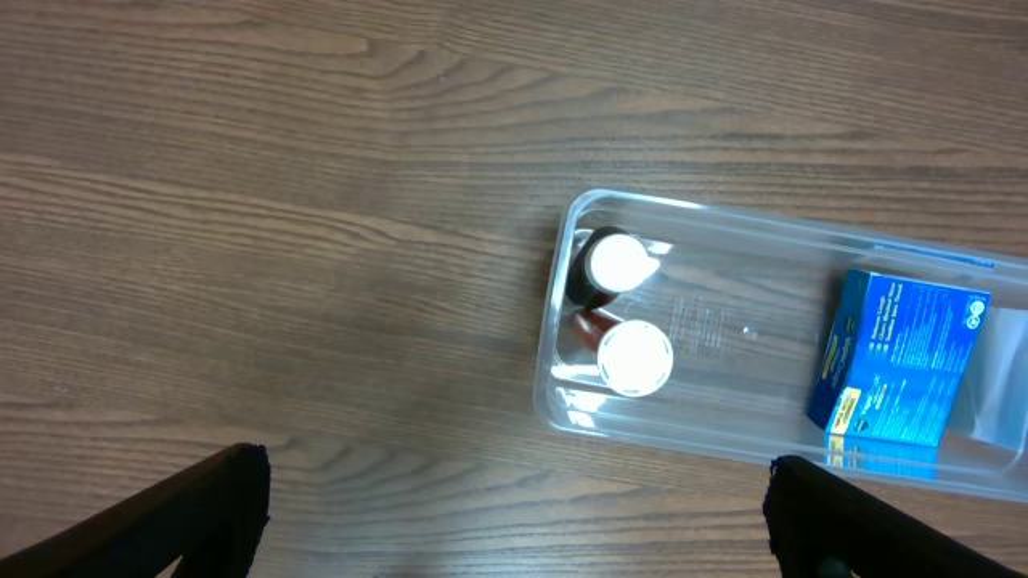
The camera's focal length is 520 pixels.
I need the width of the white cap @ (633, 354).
Somewhere near 3.3 cm.
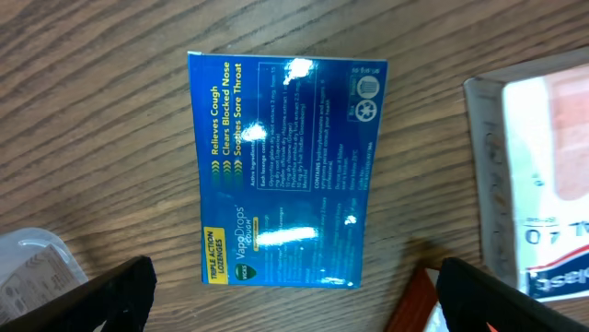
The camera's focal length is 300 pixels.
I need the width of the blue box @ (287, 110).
Somewhere near 7.6 cm.
